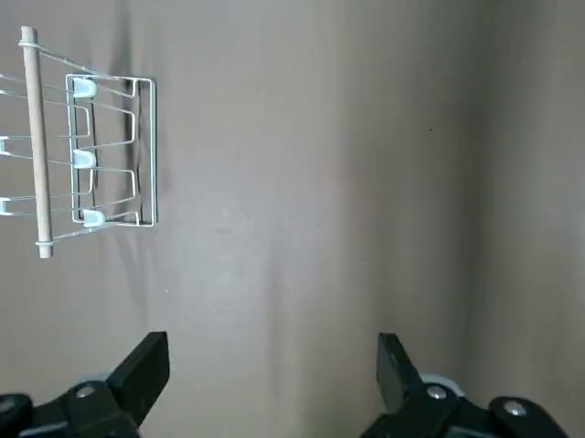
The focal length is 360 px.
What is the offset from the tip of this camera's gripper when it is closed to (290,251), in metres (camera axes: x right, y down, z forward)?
(0.002, -0.006, 0.429)

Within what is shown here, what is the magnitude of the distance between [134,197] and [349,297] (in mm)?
390

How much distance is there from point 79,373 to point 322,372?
436 millimetres

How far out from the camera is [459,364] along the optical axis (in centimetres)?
61.8

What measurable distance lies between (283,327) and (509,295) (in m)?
0.385

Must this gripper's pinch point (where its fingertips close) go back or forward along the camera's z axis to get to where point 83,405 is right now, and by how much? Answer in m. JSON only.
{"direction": "back", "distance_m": 0.065}

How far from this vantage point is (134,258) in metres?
0.594

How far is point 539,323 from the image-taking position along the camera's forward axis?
601 mm

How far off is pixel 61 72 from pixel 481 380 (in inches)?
33.82

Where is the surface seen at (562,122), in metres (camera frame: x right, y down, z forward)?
(0.411, -0.156, 0.538)

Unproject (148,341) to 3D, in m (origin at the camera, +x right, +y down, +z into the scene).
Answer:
(-0.053, 0.043, 0.128)

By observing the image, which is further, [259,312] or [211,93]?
[259,312]

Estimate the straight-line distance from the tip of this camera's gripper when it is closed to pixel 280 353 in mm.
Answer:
496

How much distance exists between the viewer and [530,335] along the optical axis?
606mm

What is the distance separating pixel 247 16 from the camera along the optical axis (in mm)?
520

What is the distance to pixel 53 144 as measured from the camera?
56.0 cm

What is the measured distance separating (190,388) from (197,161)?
1.324 ft

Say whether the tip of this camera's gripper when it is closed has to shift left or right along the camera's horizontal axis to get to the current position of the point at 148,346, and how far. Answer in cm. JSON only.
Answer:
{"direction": "left", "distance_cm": 4.4}

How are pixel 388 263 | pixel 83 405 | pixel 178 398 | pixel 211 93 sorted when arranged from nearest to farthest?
pixel 83 405 → pixel 211 93 → pixel 388 263 → pixel 178 398

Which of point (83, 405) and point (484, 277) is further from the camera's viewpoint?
point (484, 277)

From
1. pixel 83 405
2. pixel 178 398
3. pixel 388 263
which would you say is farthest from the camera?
pixel 178 398

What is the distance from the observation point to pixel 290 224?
1.892ft

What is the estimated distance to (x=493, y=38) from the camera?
0.518 m

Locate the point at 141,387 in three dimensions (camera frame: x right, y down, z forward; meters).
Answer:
(-0.051, 0.055, 0.117)

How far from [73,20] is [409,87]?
0.513 m

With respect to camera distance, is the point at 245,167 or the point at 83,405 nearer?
the point at 83,405

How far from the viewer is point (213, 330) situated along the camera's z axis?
0.615 m
